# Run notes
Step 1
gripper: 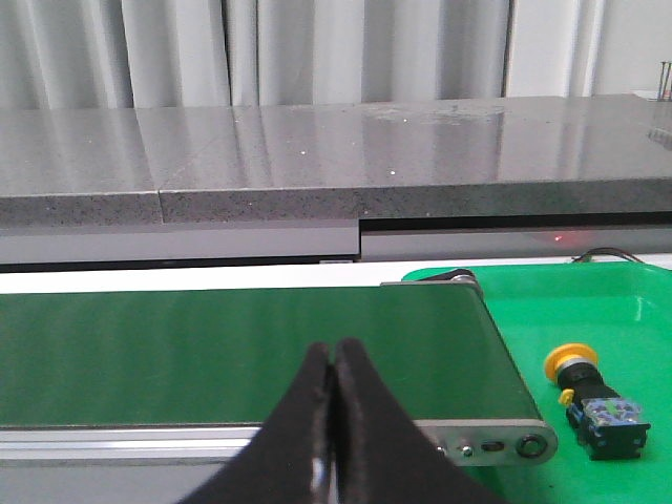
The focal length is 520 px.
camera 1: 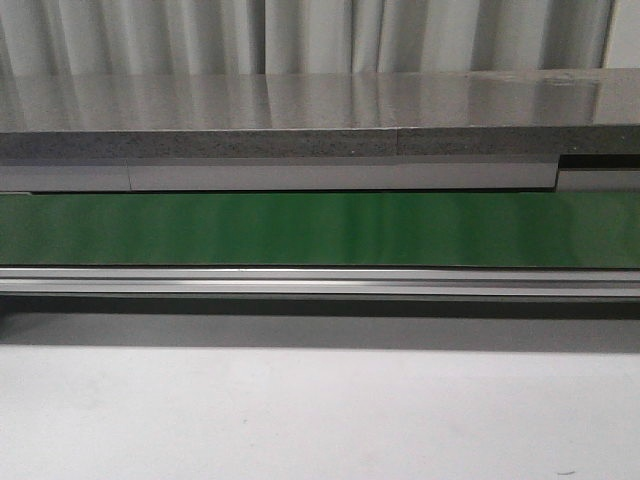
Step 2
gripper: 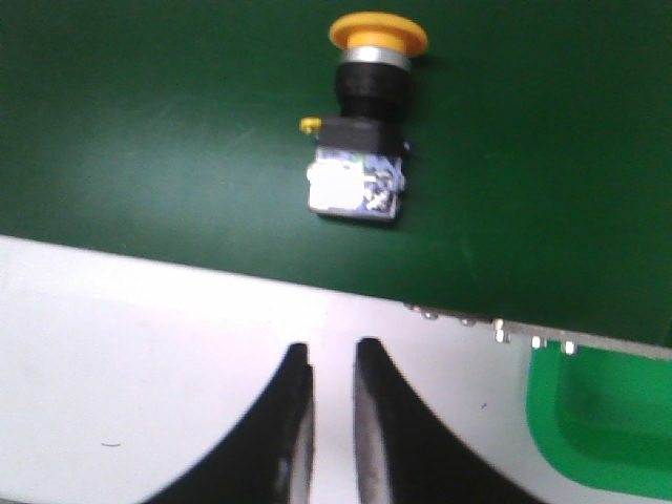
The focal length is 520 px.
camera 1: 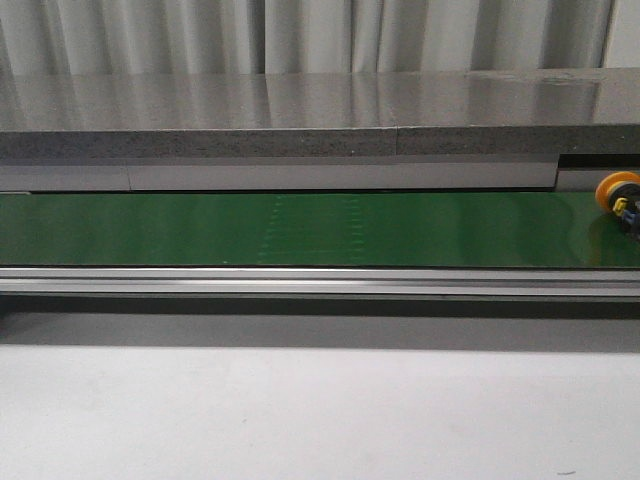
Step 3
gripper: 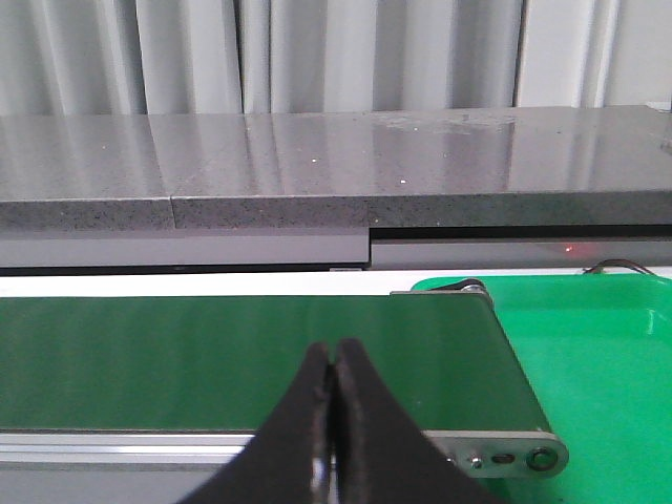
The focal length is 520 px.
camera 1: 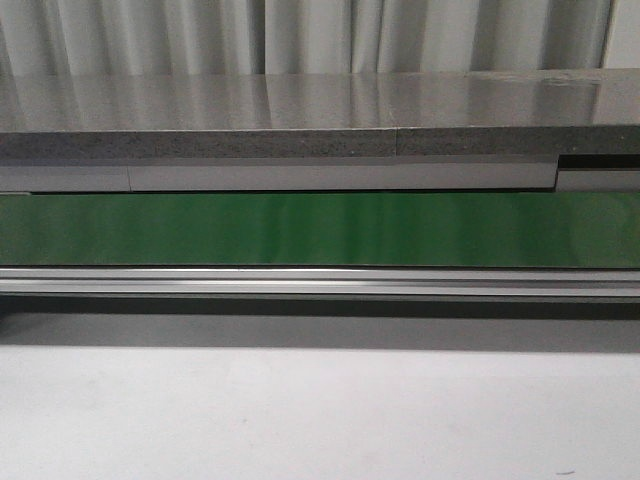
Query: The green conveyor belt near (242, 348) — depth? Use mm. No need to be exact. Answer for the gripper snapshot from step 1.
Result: around 338 millimeters
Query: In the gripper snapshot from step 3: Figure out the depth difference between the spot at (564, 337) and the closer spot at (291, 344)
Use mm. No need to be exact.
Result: around 125 millimeters
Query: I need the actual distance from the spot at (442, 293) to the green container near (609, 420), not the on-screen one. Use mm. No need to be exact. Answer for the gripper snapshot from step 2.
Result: around 131 millimeters
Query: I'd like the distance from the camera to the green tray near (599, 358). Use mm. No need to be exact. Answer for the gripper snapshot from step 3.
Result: around 443 millimeters
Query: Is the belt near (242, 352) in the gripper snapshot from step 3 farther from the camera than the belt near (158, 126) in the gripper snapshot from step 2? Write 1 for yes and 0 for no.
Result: 1
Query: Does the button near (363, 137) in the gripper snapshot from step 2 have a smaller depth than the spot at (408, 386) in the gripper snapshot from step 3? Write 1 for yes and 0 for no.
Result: 1
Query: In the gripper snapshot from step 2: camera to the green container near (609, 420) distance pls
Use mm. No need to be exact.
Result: around 269 millimeters
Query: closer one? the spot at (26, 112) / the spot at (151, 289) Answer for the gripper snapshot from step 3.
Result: the spot at (151, 289)
